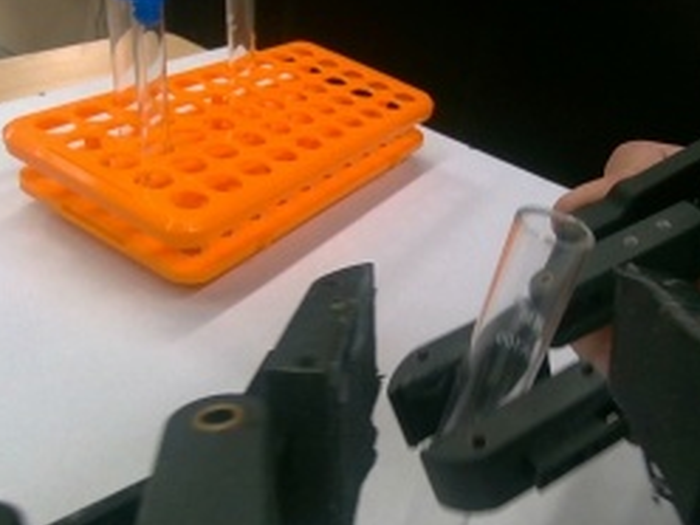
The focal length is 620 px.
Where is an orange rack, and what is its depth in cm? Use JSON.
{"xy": [292, 134], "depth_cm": 35.3}
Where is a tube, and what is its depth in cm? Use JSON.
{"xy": [548, 241], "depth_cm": 10.7}
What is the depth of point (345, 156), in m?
0.362
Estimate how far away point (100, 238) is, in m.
0.302
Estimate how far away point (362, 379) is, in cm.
9.0
